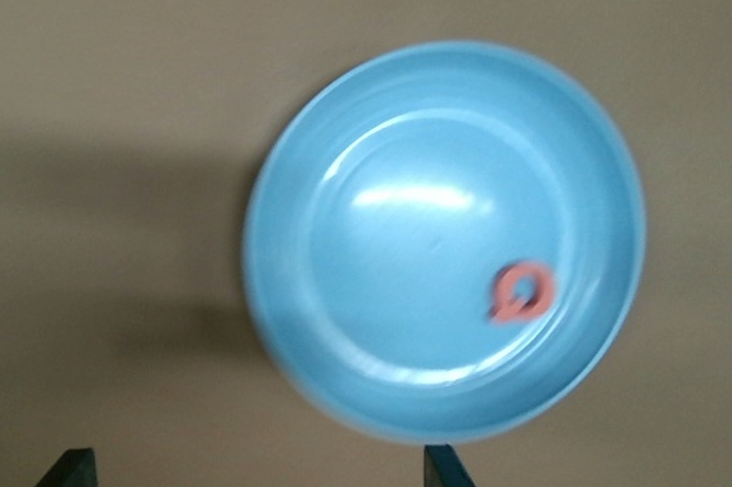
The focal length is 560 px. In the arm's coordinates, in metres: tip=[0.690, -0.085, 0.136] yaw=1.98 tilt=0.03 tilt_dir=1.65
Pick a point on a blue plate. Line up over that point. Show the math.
Blue plate: pixel (337, 191)
Spot straight below the gripper: (266, 343)
Error right in the picture ≈ 0.038 m
Error up in the picture ≈ 0.074 m
Picture right, in the arm's axes = (cos(yaw), sin(yaw)) = (cos(1.98), sin(1.98)) = (-0.398, 0.917)
Picture up, in the arm's axes = (-sin(yaw), cos(yaw)) = (-0.917, -0.398)
Move = error right · picture right + error up · picture up = 0.038 · (-0.398, 0.917) + 0.074 · (-0.917, -0.398) = (-0.083, 0.005) m
Goal = tip + move = (0.690, -0.085) + (-0.083, 0.005) = (0.607, -0.080) m
Length of the move = √((-0.083)² + 0.005²) = 0.083 m
Already lined up (within 0.02 m)? 0.083 ≥ 0.02, so no
